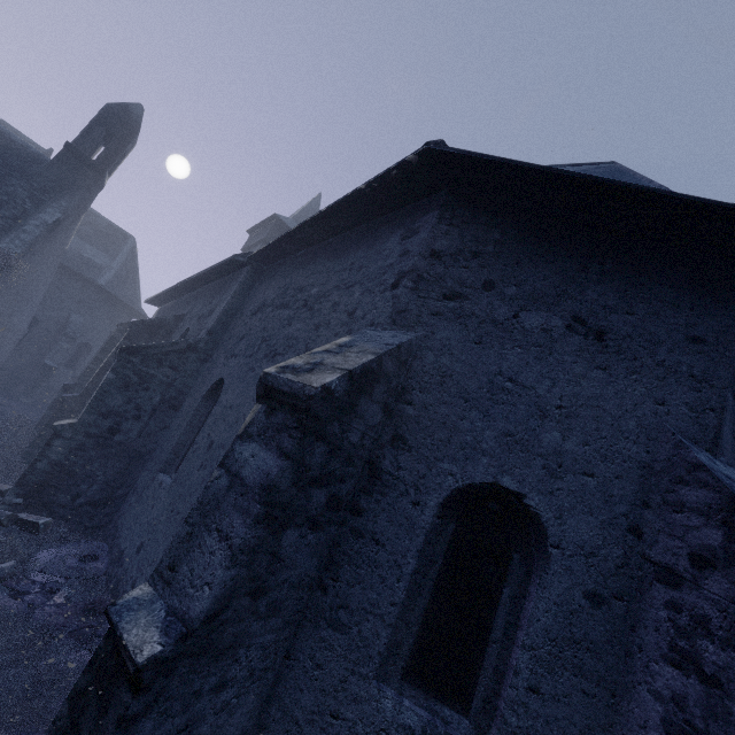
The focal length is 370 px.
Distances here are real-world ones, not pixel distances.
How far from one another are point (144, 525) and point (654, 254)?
8282mm

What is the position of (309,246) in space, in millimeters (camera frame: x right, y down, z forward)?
(-1200, -2506, 7602)

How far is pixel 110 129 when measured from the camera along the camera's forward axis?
45.5 feet

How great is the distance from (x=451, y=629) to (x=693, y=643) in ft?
5.56

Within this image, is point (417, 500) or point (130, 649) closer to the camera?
point (130, 649)

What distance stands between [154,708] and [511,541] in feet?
9.56

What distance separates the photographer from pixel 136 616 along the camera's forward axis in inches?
93.4

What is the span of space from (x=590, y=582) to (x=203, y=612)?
9.95ft

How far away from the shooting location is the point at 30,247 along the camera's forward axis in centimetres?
1030

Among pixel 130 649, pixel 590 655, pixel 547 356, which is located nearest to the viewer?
pixel 130 649

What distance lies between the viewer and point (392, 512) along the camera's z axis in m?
3.49

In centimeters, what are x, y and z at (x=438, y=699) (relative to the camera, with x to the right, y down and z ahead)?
(58, 274, 303)

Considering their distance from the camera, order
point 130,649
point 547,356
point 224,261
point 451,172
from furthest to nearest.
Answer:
point 224,261 → point 451,172 → point 547,356 → point 130,649

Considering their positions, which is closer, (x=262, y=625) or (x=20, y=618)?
(x=262, y=625)

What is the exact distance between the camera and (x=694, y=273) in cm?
394

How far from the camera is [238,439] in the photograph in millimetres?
3000

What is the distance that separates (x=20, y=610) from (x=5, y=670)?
0.74 m

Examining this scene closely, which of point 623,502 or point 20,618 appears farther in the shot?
point 20,618

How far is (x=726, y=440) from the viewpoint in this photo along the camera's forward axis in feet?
11.7

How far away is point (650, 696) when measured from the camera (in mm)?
2641

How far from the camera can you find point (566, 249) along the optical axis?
4.24m

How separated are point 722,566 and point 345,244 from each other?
19.4 feet

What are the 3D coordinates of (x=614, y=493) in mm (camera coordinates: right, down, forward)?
(2227, 1131, 3307)
